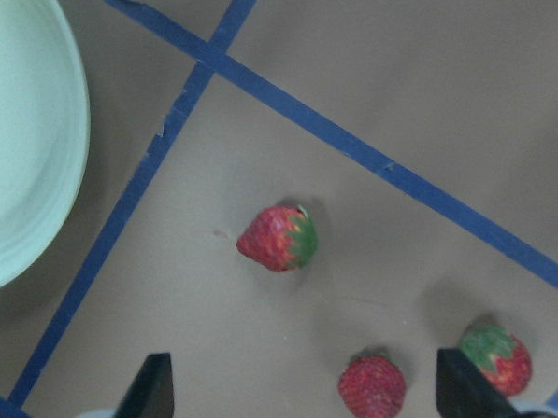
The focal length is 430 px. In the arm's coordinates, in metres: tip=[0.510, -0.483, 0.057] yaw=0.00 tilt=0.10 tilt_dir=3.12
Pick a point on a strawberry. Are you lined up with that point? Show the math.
Strawberry: at (279, 241)
Spot straight below the gripper: (306, 306)
Gap right in the picture ≈ -0.011 m
Gap up in the picture ≈ 0.039 m
Picture right, in the arm's axes = (cos(yaw), sin(yaw)) = (cos(0.00), sin(0.00)) = (1.000, 0.000)
Picture up, in the arm's axes = (-sin(yaw), cos(yaw)) = (0.000, 1.000)
Move = gap right * picture right + gap up * picture up = -0.011 * (1.000, 0.000) + 0.039 * (0.000, 1.000) = (-0.011, 0.039) m
Goal = tip + move = (0.510, -0.483) + (-0.011, 0.039) = (0.499, -0.444) m
Length of the move = sqrt((-0.011)^2 + 0.039^2) = 0.041 m
Lined up (within 0.02 m)? 0.041 >= 0.02, so no
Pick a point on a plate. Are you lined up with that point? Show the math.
Plate: at (27, 83)
Spot straight below the gripper: (306, 306)
Gap right in the picture ≈ -0.133 m
Gap up in the picture ≈ 0.115 m
Picture right, in the arm's axes = (cos(yaw), sin(yaw)) = (cos(0.00), sin(0.00)) = (1.000, 0.000)
Picture up, in the arm's axes = (-sin(yaw), cos(yaw)) = (0.000, 1.000)
Move = gap right * picture right + gap up * picture up = -0.133 * (1.000, 0.000) + 0.115 * (0.000, 1.000) = (-0.133, 0.115) m
Goal = tip + move = (0.510, -0.483) + (-0.133, 0.115) = (0.377, -0.368) m
Length of the move = sqrt((-0.133)^2 + 0.115^2) = 0.176 m
Lined up (within 0.02 m)? 0.176 >= 0.02, so no
